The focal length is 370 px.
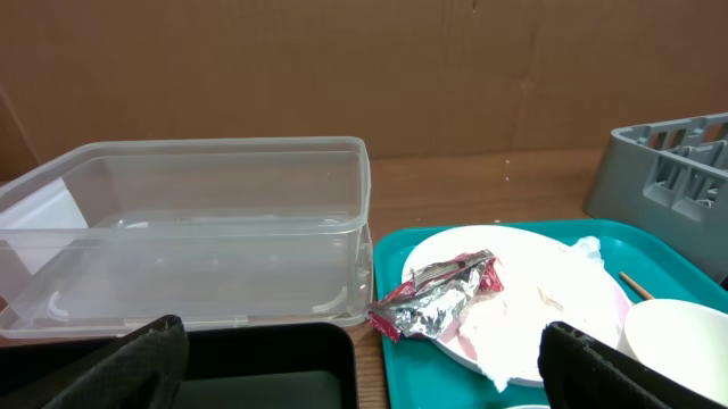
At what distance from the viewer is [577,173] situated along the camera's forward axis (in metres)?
0.562

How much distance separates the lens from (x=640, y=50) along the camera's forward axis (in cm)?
57.5

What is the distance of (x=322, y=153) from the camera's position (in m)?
0.407

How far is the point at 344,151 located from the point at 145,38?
338 millimetres

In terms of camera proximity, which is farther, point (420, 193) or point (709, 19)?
point (709, 19)

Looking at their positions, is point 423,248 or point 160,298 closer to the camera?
point 160,298

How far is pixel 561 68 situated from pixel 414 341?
20.03 inches

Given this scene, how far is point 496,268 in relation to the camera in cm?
36.0

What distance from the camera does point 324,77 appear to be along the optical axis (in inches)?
21.60

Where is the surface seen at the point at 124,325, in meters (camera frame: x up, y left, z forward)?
(-0.100, 0.200, 0.304)

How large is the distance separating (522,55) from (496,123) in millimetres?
109

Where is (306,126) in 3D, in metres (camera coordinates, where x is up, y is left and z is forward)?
(0.125, 0.092, 0.585)

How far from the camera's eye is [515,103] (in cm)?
59.8

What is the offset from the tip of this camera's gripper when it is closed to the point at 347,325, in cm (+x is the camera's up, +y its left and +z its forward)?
(-6.6, 1.4, 21.3)

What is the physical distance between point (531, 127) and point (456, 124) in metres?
0.132

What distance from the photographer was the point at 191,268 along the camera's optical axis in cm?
27.8

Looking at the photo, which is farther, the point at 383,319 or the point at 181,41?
the point at 181,41

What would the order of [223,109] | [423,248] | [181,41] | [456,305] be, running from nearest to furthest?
1. [456,305]
2. [423,248]
3. [181,41]
4. [223,109]

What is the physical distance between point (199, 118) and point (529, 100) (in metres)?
0.522

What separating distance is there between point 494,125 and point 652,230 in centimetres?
28.8

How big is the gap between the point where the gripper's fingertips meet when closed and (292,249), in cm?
17.8

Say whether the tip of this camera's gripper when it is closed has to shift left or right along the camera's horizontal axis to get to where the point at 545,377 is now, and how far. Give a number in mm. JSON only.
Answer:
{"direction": "right", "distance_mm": 47}

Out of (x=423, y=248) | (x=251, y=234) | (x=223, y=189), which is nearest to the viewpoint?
(x=251, y=234)

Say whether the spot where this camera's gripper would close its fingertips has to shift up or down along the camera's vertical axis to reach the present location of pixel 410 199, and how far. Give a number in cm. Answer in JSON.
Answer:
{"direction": "up", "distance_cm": 4.2}

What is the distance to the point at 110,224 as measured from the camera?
43.0cm

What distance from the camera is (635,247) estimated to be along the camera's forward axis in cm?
39.5

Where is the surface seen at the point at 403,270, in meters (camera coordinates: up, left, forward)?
(-0.059, -0.035, 0.337)
